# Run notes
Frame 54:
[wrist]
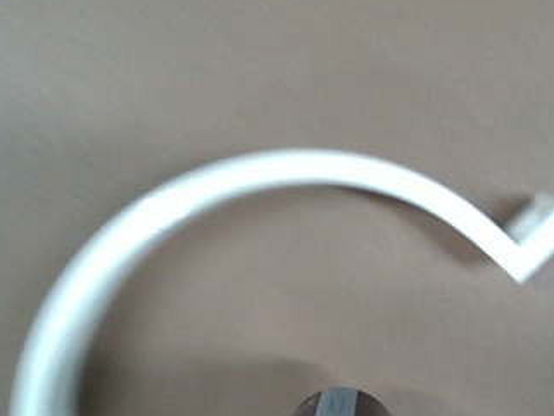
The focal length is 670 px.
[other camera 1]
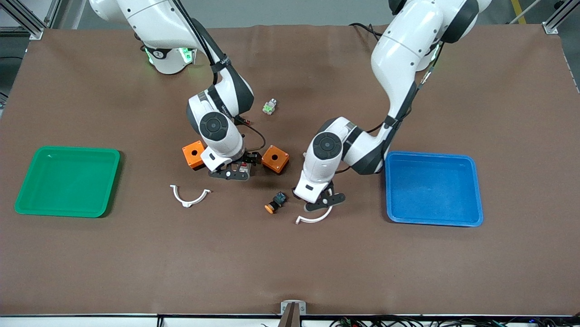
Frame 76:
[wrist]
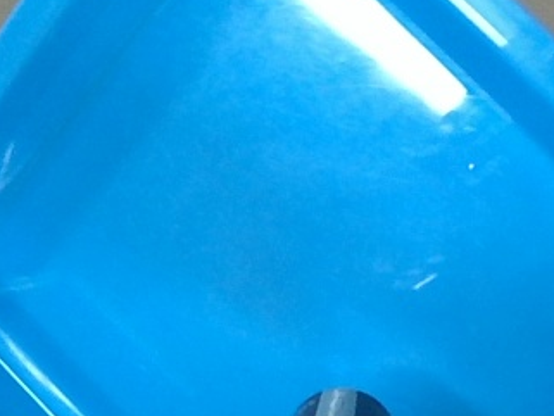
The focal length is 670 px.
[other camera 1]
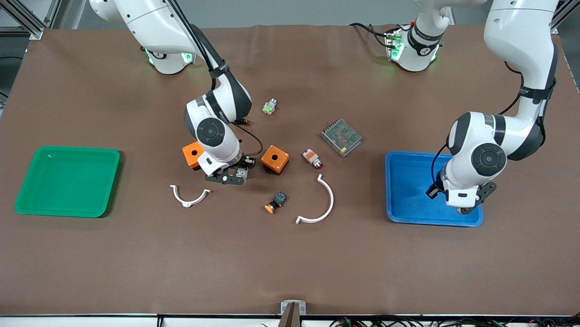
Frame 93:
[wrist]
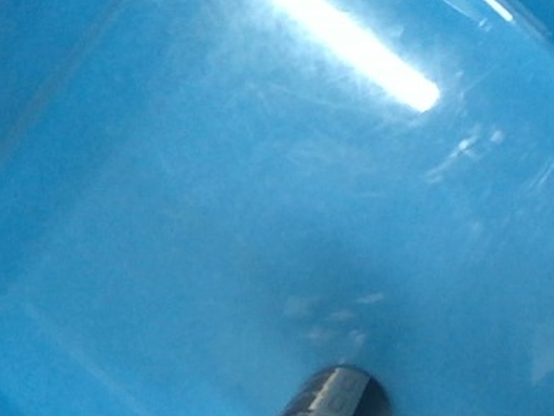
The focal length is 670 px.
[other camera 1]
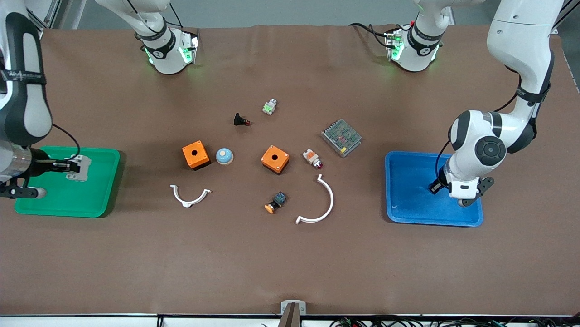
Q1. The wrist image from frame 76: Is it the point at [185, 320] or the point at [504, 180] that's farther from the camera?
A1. The point at [185, 320]

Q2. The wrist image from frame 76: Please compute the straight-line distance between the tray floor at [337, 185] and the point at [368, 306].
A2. 1.8in

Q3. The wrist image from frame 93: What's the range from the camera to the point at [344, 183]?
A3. 7.6in

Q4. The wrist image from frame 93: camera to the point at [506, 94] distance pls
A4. 7.1in

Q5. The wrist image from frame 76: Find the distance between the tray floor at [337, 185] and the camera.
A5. 9.7in

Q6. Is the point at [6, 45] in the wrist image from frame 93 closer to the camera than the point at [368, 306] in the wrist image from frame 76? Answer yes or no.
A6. Yes

